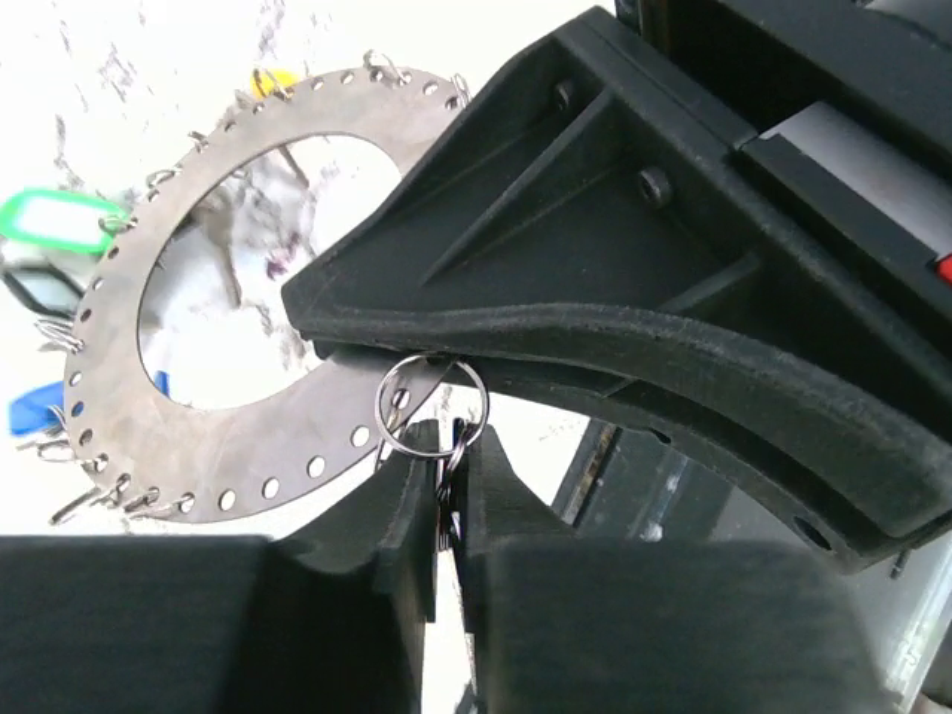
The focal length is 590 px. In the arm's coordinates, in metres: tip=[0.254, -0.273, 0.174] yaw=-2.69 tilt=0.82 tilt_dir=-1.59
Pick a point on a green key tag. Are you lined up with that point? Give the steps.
Green key tag: pixel (60, 223)
Going straight down, the gripper lands at: (329, 357)
Error right in the image ≈ -0.105 m
Error up in the image ≈ 0.062 m
Image right, in the arm's axes = (cos(yaw), sin(yaw)) = (cos(-2.69), sin(-2.69)) = (-0.900, -0.436)
Image up, in the arm's axes = (-sin(yaw), cos(yaw)) = (0.436, -0.900)
Move = error right × image right + error up × image up = -0.105 × (-0.900, -0.436) + 0.062 × (0.436, -0.900) = (0.122, -0.010) m
Target = tip + move = (0.254, -0.273) + (0.122, -0.010) = (0.376, -0.283) m
Distance to move = √(0.122² + (-0.010)²) = 0.122 m
Lined up (within 0.02 m)? 0.122 ≥ 0.02, so no
